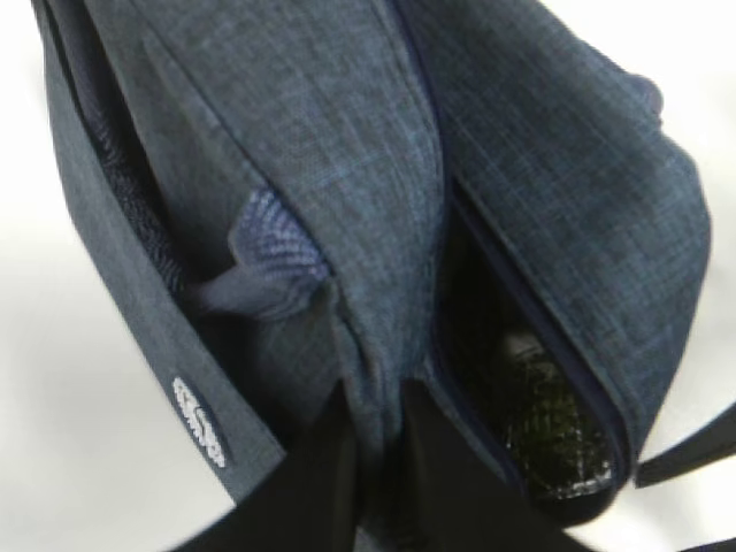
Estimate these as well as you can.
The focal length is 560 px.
Operator: How much space is there between your fingertips and the bag fabric @ column 346, row 194? Write 'not visible' for anything that's not in the picture.
Robot: 51mm
